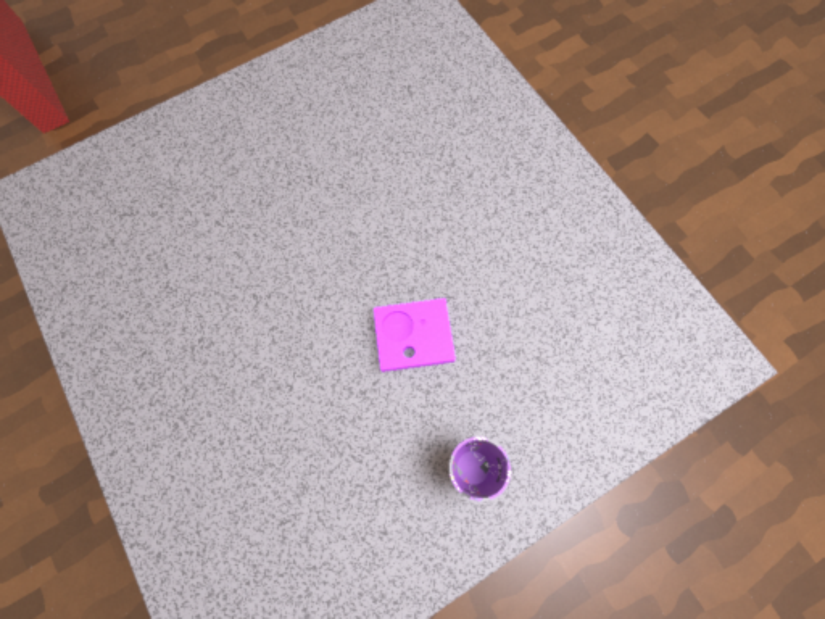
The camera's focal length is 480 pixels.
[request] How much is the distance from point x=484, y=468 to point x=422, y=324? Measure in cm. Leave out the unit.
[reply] 19.6
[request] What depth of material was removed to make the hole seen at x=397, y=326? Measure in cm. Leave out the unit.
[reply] 1.0
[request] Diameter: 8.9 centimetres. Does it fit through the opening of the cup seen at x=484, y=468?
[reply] no
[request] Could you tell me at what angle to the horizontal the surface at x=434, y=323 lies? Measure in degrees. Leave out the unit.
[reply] 1
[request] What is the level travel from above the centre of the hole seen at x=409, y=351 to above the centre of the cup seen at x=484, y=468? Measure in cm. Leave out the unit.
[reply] 16.4
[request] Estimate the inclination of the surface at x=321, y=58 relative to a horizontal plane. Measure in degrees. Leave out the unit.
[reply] 0
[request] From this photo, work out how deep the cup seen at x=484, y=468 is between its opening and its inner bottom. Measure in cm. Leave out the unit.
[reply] 7.8
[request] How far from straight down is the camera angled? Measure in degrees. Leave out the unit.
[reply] 18
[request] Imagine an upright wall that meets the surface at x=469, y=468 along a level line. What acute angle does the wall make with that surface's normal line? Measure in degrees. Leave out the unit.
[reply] 0
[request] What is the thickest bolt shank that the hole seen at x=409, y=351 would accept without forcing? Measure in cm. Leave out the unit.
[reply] 1.7
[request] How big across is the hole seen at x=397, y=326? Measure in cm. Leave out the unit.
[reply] 4.3
